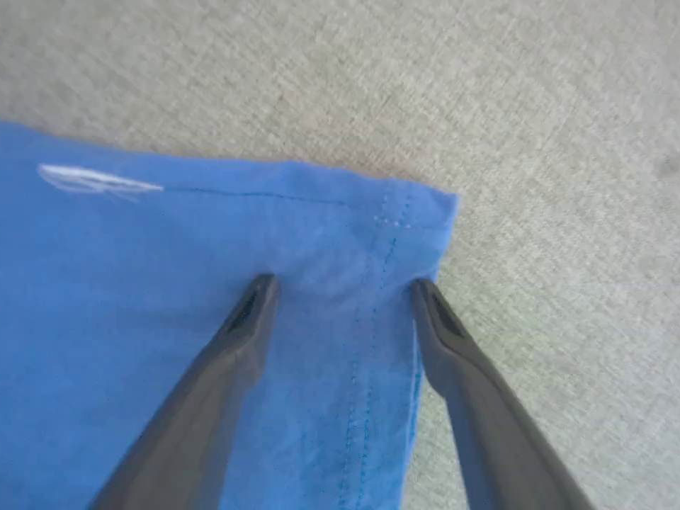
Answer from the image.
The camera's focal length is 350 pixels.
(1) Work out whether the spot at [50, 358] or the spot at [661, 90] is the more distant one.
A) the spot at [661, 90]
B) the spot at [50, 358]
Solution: A
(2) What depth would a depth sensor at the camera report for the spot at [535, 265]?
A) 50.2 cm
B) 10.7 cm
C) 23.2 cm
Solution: B
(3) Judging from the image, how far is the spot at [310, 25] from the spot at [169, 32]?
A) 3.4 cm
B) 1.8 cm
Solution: A
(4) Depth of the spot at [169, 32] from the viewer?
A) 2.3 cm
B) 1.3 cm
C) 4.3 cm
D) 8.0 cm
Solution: D
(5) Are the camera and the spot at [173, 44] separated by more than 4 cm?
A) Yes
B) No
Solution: A
